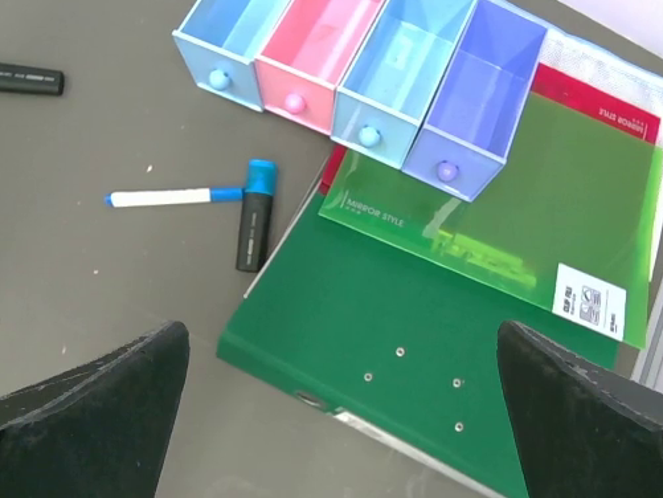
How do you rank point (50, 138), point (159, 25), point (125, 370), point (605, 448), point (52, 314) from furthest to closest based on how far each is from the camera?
1. point (159, 25)
2. point (50, 138)
3. point (52, 314)
4. point (125, 370)
5. point (605, 448)

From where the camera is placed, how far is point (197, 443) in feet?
1.472

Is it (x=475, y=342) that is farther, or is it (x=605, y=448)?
(x=475, y=342)

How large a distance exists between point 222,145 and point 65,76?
16.3cm

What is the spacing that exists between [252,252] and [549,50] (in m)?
0.401

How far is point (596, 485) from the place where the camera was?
8.7cm

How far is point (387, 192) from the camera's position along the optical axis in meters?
0.476

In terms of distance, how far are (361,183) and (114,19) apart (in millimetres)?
300

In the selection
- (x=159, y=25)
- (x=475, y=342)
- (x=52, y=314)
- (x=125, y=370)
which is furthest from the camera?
(x=159, y=25)

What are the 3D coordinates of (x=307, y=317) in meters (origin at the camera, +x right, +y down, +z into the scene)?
(-0.019, 0.055, 0.416)

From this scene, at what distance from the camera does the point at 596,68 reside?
576mm

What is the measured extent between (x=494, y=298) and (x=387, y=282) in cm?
9.7

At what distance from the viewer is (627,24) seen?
584 millimetres

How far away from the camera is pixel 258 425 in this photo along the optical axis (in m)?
0.457

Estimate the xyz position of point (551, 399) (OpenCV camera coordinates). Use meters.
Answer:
(0.047, 0.032, 0.107)

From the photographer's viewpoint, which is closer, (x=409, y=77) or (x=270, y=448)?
(x=270, y=448)

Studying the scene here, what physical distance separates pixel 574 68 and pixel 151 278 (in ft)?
1.648

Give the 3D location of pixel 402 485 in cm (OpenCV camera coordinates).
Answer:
(6.5, 21.3, 45.8)

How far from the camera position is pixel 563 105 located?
54.5cm

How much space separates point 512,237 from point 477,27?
21.5cm

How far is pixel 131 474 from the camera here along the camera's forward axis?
0.111 m

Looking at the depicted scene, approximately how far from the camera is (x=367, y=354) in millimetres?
413

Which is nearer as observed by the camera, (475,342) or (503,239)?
(475,342)
